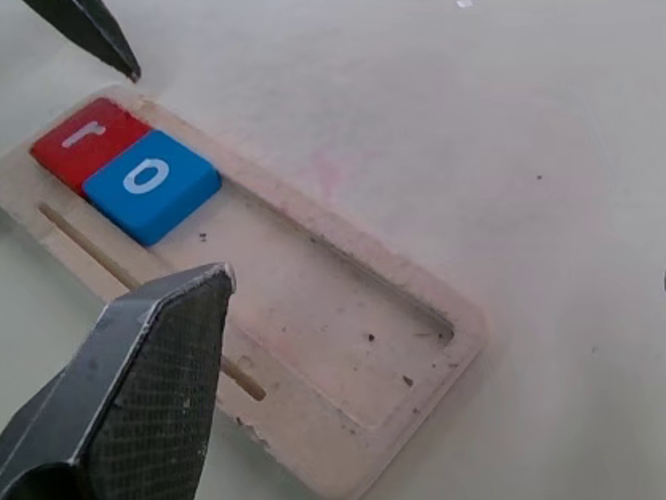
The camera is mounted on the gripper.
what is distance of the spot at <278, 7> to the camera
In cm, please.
around 24.9 centimeters
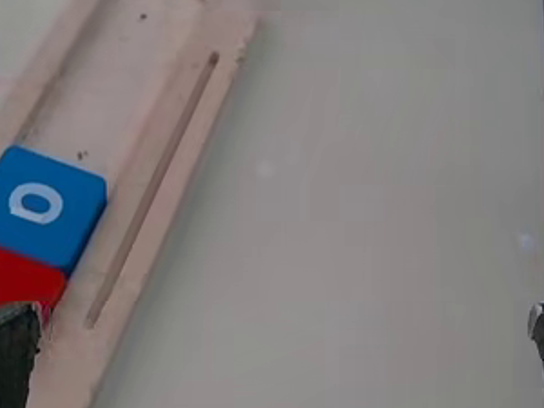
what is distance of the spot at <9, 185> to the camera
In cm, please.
around 18.5 centimeters
